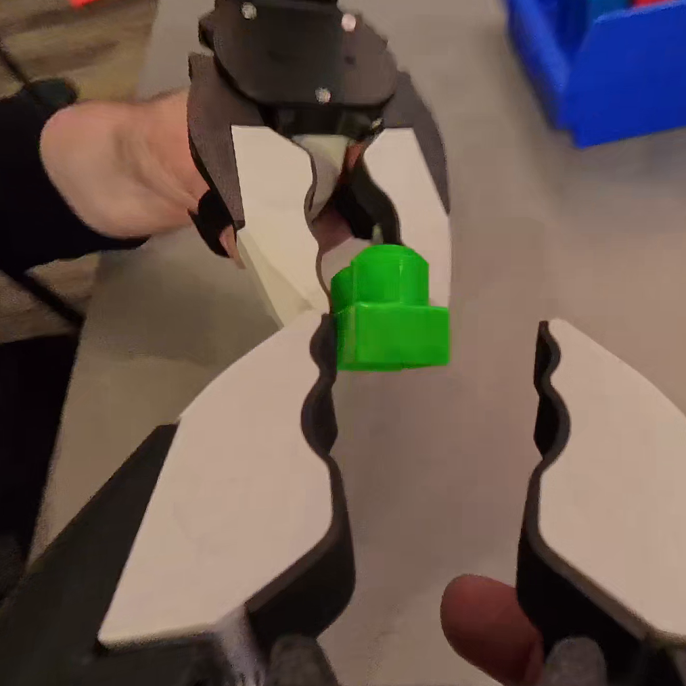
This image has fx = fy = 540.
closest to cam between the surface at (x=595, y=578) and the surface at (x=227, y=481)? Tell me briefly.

the surface at (x=595, y=578)

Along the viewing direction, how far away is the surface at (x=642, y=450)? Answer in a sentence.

It's about 8.0 centimetres away.

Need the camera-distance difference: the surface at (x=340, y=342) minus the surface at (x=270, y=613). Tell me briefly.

Around 10.4 centimetres deeper.

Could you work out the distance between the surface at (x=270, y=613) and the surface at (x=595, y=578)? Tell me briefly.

About 4.0 centimetres.

